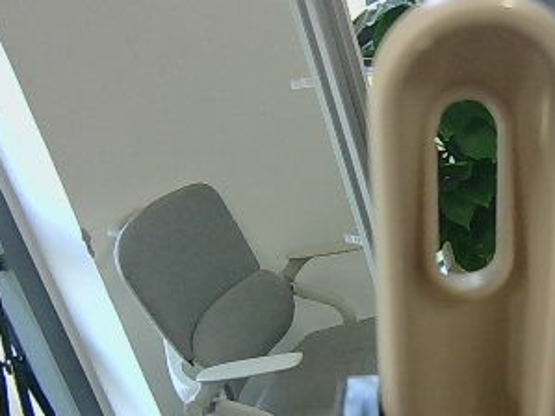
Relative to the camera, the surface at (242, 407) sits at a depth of 63.9 in.
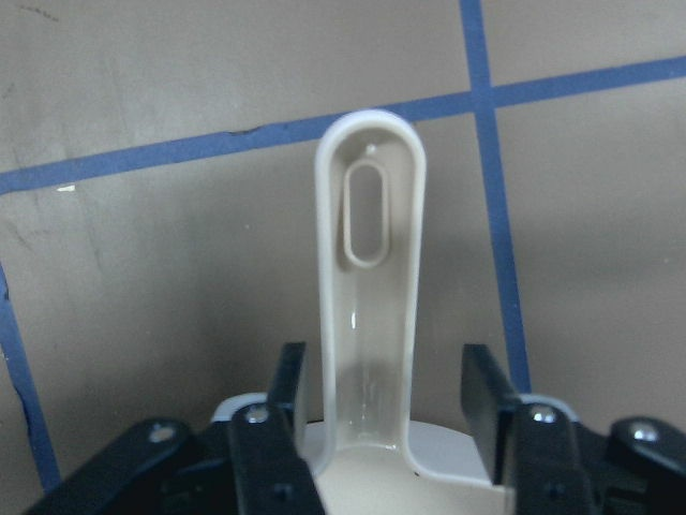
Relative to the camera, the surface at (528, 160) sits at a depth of 9.2 in.
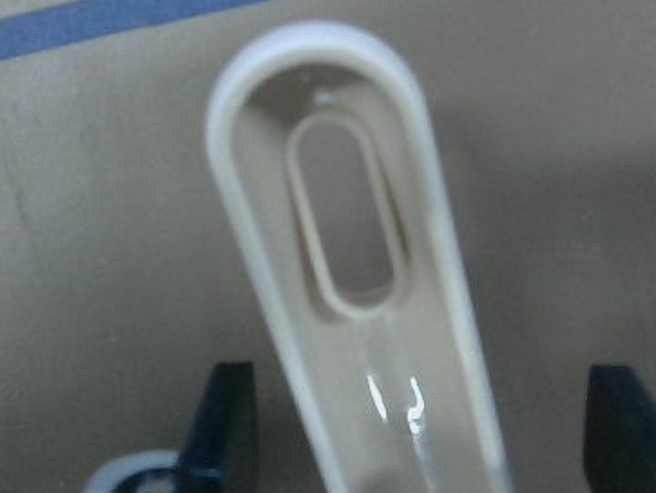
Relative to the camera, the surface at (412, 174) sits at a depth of 7.1 in.
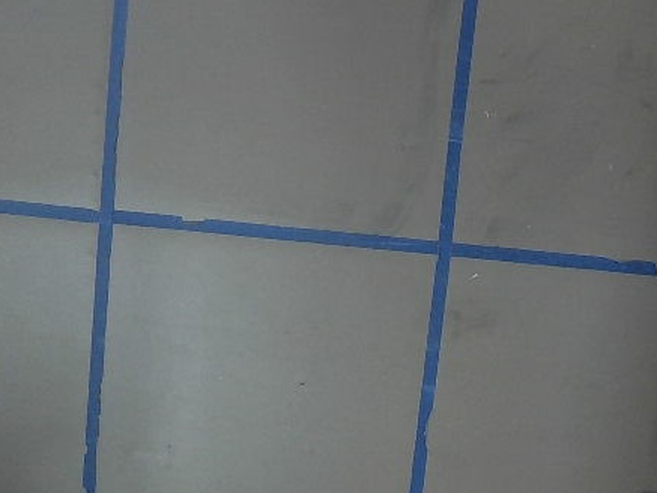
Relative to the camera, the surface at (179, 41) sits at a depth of 19.6 in.
